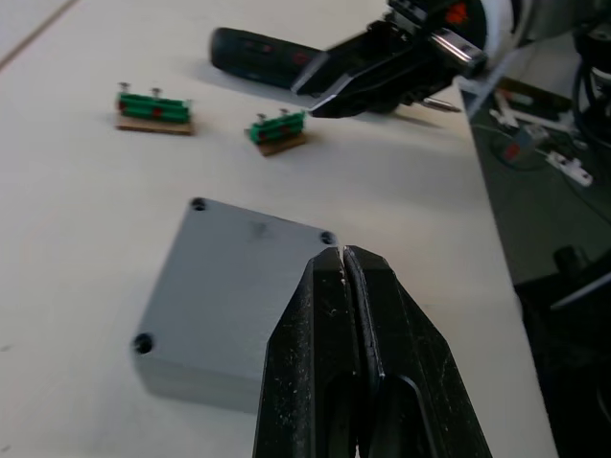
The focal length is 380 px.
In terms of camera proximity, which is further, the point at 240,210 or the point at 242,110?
the point at 242,110

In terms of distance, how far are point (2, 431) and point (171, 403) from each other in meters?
0.06

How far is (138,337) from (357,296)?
10.0 cm

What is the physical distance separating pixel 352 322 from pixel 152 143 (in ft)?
0.77

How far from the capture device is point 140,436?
0.16 meters

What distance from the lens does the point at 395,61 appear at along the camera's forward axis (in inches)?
8.60

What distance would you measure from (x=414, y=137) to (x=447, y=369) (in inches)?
12.49

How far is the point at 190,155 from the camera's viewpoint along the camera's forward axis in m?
0.26

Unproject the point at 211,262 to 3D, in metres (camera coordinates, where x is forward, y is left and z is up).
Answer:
(0.159, 0.040, -0.014)

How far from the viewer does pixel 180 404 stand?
0.17m

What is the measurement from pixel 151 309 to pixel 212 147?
0.512 feet

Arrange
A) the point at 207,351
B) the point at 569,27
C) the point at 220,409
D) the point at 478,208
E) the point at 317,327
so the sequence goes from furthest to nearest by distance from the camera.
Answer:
1. the point at 478,208
2. the point at 569,27
3. the point at 220,409
4. the point at 207,351
5. the point at 317,327

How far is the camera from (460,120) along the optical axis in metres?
0.39

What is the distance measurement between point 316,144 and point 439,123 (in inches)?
5.90

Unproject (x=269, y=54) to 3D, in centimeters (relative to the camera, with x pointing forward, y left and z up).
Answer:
(30.4, 2.9, 14.2)

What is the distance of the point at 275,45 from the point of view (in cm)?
30.5

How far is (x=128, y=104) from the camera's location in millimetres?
256

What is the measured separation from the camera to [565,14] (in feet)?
0.77

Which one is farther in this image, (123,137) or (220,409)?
(123,137)

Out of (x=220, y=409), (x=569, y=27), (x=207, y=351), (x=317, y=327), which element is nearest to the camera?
(x=317, y=327)

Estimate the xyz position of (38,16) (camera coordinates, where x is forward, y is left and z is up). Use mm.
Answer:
(298, 214, 171)

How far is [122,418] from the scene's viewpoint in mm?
162
